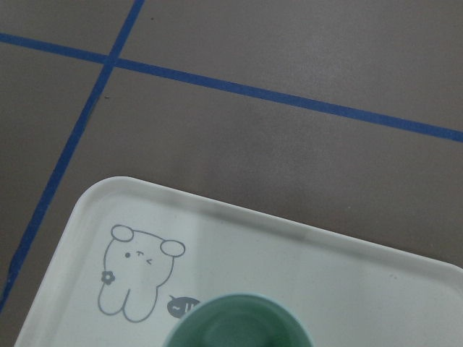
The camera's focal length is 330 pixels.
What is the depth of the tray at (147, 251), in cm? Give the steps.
True size ~ 28.6 cm
Opposite edges: (51, 262), (440, 262)
Apparent size = 440 - 51 = 389 px
Distance from the camera = focal length * true size / apparent size = 330 * 28.6 / 389 = 24.3 cm
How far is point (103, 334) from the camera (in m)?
0.236
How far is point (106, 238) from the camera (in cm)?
25.7
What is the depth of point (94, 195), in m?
0.264
